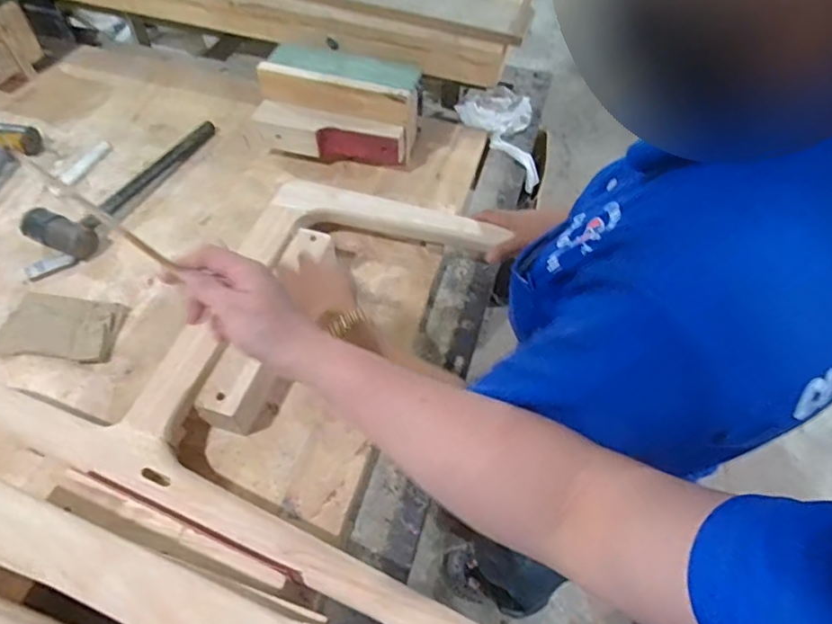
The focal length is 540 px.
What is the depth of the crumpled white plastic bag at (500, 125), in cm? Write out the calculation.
Edge pixels: (462, 98), (539, 181)
Real span across the line of sight ≈ 21.0 cm
Apparent span = √((539 - 462)² + (181 - 98)²) = 113 px
Distance from the camera = focal length · real span / apparent span = 540 · 21.0 / 113 = 100.4 cm
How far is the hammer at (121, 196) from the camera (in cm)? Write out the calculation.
Edge pixels: (11, 146), (201, 145)
Real span across the line of sight ≈ 30.3 cm
Apparent span = √((201 - 11)² + (146 - 145)²) = 190 px
Distance from the camera = focal length · real span / apparent span = 540 · 30.3 / 190 = 86.1 cm
